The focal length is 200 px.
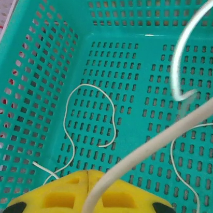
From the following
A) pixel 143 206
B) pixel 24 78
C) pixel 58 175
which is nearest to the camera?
pixel 143 206

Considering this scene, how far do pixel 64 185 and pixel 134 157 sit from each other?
0.04 meters

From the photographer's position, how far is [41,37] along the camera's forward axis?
9.03 inches

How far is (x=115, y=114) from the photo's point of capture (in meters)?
0.25

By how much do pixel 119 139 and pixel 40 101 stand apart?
103 millimetres

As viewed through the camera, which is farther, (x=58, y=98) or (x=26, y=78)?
(x=58, y=98)

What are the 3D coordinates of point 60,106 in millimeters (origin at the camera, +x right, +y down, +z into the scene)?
(-60, 1, 264)

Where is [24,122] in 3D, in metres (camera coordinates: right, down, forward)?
(-0.091, 0.018, 0.216)

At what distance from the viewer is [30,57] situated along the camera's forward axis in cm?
21.6

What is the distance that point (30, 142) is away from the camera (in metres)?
0.24

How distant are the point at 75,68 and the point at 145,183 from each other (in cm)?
17.1

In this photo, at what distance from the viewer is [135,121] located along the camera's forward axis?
241 millimetres

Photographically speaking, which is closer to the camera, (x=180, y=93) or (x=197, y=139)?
(x=197, y=139)

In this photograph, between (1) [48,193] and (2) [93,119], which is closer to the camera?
(1) [48,193]

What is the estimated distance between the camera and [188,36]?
252 millimetres

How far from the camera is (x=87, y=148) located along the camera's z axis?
0.24 m

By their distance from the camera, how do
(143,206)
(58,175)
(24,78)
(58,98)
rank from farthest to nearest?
(58,98)
(58,175)
(24,78)
(143,206)

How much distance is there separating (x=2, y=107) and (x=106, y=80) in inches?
5.20

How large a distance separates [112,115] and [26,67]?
0.11 metres

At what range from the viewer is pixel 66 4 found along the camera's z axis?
246mm

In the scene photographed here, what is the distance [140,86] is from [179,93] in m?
0.04

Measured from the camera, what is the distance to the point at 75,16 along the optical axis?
0.26m

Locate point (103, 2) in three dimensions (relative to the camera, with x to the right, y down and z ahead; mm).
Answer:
(-3, -131, 253)
